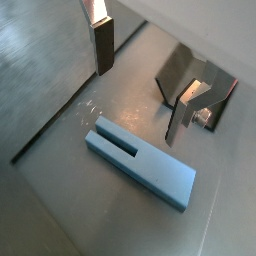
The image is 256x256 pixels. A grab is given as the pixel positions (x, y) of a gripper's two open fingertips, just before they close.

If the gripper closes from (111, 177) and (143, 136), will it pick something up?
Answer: Yes

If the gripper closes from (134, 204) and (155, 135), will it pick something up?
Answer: Yes

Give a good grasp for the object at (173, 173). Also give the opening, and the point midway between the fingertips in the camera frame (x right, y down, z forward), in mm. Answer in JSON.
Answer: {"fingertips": [[124, 184], [146, 138]], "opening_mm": 63, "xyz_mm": [16, 33, 220]}

